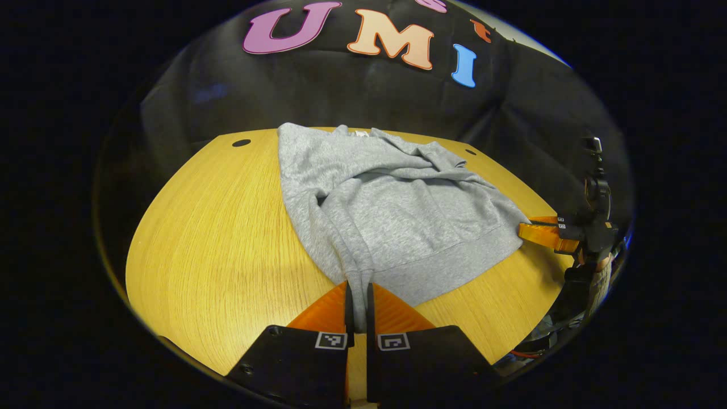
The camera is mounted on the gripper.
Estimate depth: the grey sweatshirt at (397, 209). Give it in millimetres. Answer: Maybe 246mm.
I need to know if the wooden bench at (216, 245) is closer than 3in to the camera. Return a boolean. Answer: False
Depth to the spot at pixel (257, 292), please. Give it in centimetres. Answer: The camera is 13.7cm from the spot at pixel (257, 292).
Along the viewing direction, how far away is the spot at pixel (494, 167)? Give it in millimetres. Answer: The spot at pixel (494, 167) sits about 556mm away.
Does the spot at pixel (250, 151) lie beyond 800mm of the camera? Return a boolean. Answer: False
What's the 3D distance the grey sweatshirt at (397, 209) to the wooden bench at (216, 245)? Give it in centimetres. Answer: Somewhere around 24.5cm.
